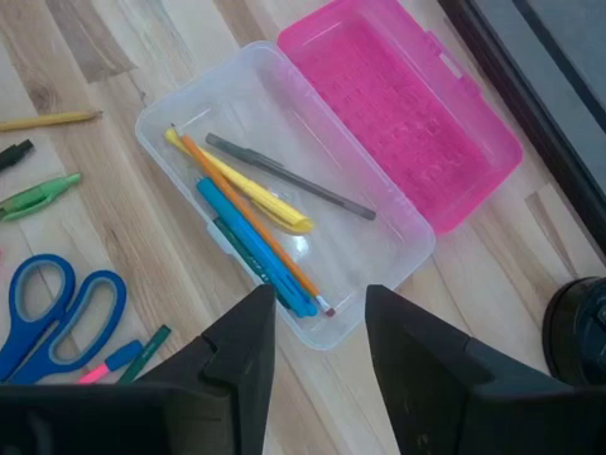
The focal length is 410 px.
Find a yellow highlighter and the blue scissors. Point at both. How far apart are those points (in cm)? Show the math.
Yellow highlighter: at (277, 209), depth ≈ 31.8 cm
Blue scissors: at (67, 310), depth ≈ 27.9 cm
Gap in the image plane ≈ 16.0 cm
Depth gap = 31.8 - 27.9 = 3.9 cm
Total distance = √(gap in the image plane² + depth gap²) = √(16.0² + 3.9²) = 16.5 cm
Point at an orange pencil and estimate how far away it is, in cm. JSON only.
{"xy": [212, 172], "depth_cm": 31.3}
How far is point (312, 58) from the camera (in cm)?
37.2
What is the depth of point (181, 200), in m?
0.319
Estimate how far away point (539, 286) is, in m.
0.373
